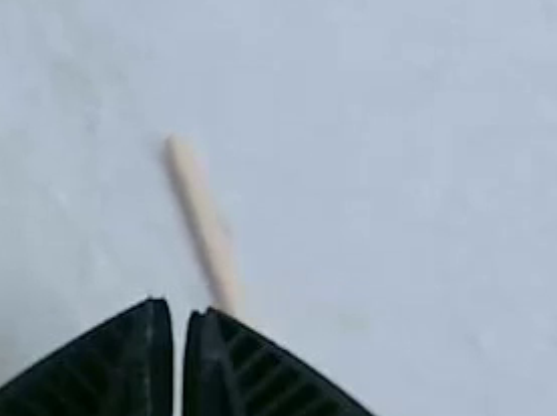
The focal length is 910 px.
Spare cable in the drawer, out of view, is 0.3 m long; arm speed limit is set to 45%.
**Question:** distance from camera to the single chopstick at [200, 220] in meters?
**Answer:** 0.206 m.

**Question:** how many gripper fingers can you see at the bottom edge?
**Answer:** Two gripper fingers are visible.

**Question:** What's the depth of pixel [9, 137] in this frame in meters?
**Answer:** 0.210 m.

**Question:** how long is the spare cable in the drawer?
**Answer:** 0.3 m

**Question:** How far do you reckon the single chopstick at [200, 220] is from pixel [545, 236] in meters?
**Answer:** 0.075 m.

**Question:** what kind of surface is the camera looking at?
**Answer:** plain pale, whitish surface

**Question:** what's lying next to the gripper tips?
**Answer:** a thin, light tan stick

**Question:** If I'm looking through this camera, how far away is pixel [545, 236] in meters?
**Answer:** 0.204 m.

